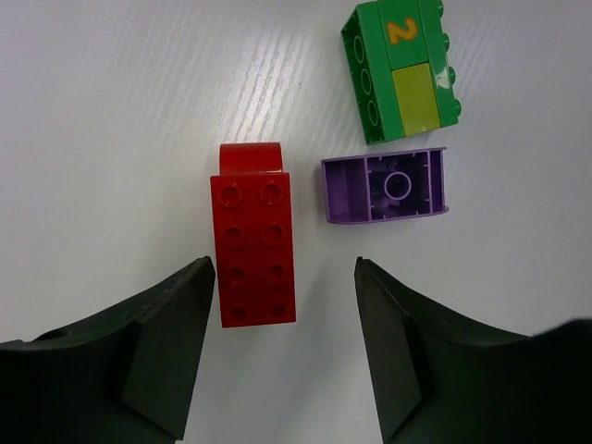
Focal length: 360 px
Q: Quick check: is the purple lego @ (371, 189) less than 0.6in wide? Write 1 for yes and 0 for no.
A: 0
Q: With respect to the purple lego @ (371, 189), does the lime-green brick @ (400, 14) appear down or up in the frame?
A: Up.
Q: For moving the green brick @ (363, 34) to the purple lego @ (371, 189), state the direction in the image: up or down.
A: Down.
